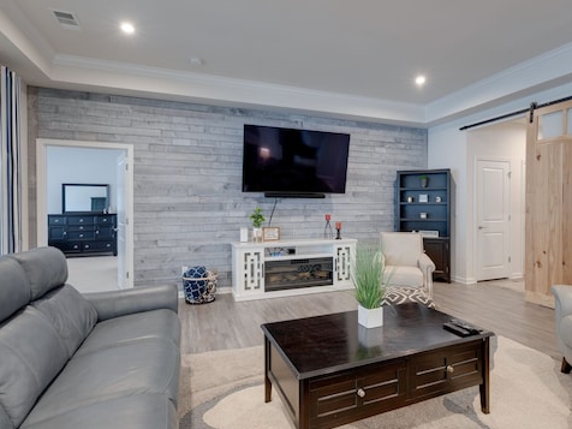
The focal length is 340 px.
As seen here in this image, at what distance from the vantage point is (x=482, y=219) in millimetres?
5022

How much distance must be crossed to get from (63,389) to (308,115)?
4.27 metres

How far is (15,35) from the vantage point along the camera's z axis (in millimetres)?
2944

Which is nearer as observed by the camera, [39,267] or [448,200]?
[39,267]

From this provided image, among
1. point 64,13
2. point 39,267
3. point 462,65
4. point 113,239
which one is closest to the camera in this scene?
point 39,267

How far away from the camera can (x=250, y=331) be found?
327cm

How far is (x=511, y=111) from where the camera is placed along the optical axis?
13.8 feet

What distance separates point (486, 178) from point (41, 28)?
18.8 ft

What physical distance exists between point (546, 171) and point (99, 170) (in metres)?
8.88

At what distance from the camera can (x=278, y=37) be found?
3.15 metres

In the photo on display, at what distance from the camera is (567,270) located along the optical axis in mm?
3549

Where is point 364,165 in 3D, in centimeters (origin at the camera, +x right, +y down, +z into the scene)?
(128, -79, 529)

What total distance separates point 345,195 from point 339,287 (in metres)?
1.43

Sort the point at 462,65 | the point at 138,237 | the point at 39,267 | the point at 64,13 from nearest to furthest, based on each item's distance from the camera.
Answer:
the point at 39,267 < the point at 64,13 < the point at 462,65 < the point at 138,237

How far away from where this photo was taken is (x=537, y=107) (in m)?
3.82

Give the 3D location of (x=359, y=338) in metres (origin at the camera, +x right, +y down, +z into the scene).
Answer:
(0.42, 0.69, 1.85)

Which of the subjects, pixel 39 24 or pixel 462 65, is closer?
pixel 39 24

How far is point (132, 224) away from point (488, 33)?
437cm

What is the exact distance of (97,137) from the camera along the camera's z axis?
164 inches

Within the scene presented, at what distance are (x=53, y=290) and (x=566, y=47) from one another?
190 inches

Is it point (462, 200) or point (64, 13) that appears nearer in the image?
point (64, 13)

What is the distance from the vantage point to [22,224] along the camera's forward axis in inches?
141

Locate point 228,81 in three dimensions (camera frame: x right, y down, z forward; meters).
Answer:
(-0.70, -1.67, 4.23)
